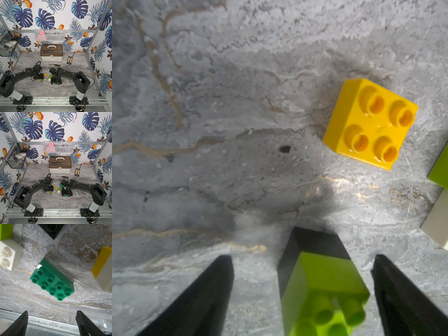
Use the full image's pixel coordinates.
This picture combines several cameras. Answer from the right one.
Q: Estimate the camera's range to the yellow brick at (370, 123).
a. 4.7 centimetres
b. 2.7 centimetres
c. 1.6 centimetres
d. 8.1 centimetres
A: d. 8.1 centimetres
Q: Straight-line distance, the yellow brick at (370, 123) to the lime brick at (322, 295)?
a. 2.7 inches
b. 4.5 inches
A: a. 2.7 inches
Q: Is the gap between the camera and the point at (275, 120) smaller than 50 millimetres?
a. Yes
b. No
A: b. No
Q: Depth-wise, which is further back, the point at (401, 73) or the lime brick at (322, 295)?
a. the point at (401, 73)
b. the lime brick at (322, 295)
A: a. the point at (401, 73)
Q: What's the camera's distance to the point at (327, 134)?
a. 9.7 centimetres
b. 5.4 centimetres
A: a. 9.7 centimetres
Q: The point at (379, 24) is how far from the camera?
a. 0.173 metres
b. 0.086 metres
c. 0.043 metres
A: b. 0.086 metres
